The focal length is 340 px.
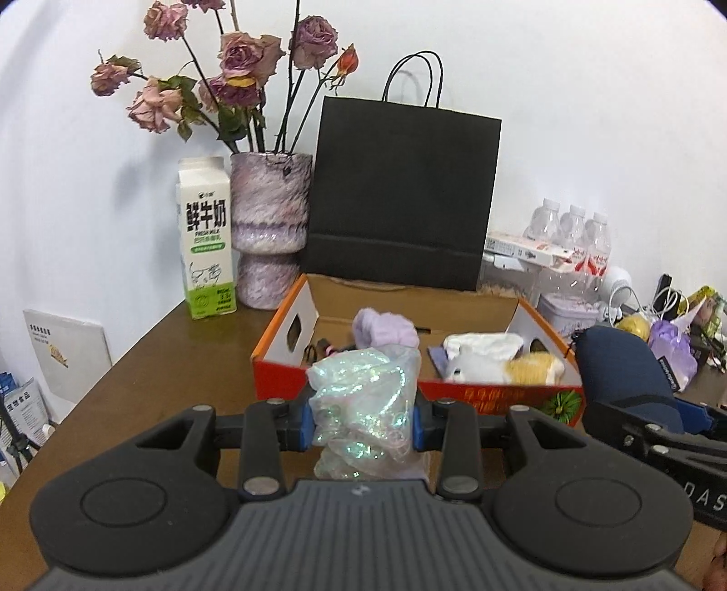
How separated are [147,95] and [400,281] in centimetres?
43.2

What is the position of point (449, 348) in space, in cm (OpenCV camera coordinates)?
(11.5, 5.9, 43.9)

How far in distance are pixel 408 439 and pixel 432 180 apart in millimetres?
405

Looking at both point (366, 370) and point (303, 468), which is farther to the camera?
point (303, 468)

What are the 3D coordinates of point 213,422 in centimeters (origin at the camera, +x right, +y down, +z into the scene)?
(-4.4, 3.5, 8.8)

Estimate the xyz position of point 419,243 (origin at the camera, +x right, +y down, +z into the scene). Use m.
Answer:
(0.080, -0.084, 0.475)

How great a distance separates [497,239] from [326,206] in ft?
0.868

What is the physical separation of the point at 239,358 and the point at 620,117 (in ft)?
2.674

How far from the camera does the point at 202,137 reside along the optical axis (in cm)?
52.1

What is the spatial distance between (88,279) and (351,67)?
76.8 cm

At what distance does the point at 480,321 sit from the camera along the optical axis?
1.620ft

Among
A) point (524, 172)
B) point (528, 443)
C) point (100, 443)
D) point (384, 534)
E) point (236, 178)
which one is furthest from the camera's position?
point (524, 172)

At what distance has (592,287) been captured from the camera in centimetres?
55.7

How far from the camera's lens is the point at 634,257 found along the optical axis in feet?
1.891

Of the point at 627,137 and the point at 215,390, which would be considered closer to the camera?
the point at 215,390

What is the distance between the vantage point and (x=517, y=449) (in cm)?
7.6

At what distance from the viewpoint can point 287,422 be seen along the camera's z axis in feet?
0.322

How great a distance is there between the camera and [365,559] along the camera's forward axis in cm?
4.1

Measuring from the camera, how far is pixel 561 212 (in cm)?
55.5

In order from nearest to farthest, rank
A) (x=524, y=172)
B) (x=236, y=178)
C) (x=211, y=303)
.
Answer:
(x=236, y=178) < (x=211, y=303) < (x=524, y=172)

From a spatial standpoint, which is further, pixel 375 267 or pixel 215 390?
pixel 375 267

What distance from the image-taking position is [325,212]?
18.28 inches

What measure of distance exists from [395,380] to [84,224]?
2.741 ft
